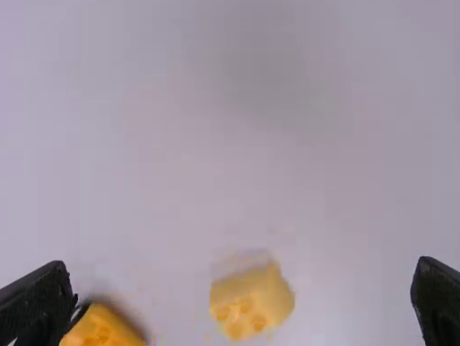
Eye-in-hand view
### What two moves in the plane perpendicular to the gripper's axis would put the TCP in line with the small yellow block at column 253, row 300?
0.7 centimetres right; 10.0 centimetres down.

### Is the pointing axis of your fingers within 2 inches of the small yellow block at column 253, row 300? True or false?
false

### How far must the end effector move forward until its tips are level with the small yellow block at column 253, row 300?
8.1 centimetres.

